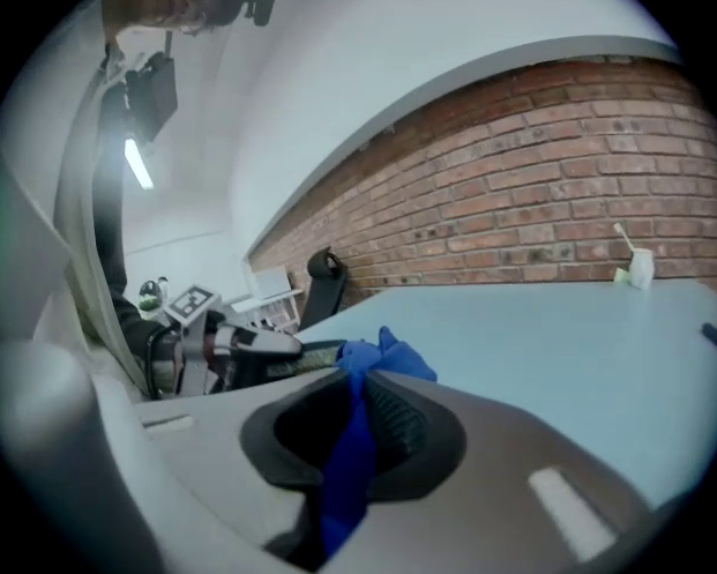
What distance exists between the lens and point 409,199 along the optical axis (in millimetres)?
644

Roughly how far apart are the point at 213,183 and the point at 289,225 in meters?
2.388

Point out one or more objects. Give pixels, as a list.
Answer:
- limp cloth [390,359]

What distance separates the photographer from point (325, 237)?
1112 mm

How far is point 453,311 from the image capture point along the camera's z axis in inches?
16.91

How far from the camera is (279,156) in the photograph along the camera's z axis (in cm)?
98.7

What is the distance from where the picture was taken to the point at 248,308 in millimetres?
1302

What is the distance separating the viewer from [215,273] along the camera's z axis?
2620 millimetres

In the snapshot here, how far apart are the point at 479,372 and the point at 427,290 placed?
457 millimetres

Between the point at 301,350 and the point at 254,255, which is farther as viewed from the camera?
the point at 254,255

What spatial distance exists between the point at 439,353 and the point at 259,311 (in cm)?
155.7

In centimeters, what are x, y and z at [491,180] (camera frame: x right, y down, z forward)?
(42.1, -33.4, 42.1)

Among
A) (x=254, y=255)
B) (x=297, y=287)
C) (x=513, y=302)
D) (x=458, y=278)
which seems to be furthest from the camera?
(x=254, y=255)

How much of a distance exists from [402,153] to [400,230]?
32.5 centimetres

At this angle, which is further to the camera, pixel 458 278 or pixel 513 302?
pixel 458 278

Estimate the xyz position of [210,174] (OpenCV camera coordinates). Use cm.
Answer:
(-237.6, -178.6, 199.8)

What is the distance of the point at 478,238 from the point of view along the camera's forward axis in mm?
509

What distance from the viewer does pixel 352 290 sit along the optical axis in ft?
3.492
